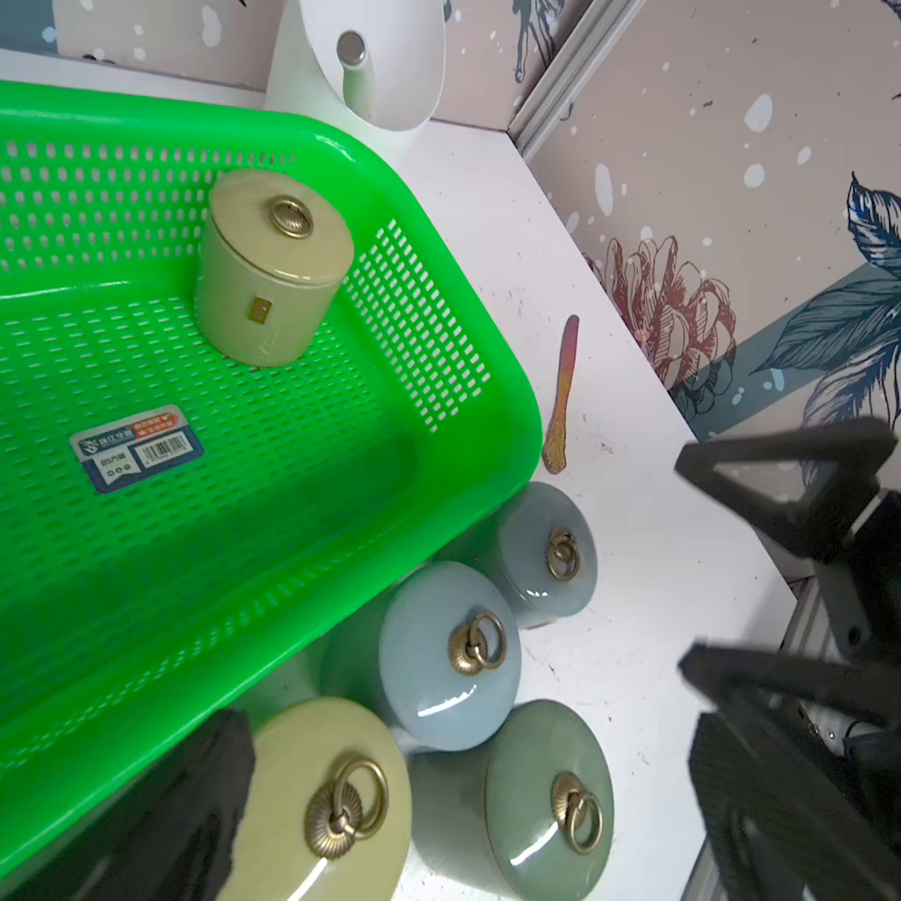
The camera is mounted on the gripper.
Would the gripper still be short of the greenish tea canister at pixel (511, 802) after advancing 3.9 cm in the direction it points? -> yes
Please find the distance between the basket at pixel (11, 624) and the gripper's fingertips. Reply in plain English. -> It's 24.2 cm.
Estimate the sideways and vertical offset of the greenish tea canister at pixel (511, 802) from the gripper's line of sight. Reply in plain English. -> Shift it 1.6 cm to the right and 15.1 cm down.
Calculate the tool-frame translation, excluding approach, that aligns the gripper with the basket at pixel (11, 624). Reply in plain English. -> In the tool frame, pointing the fingers straight at the basket at pixel (11, 624) calls for a shift of 20.4 cm to the left and 8.0 cm down.
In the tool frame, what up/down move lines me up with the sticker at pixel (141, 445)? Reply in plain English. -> The up/down move of the end effector in its own frame that lines it up with the sticker at pixel (141, 445) is 4.2 cm down.
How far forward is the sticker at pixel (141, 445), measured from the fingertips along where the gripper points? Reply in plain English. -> Close to 18.9 cm.
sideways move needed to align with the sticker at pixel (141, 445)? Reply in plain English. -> 18.6 cm to the left or so.
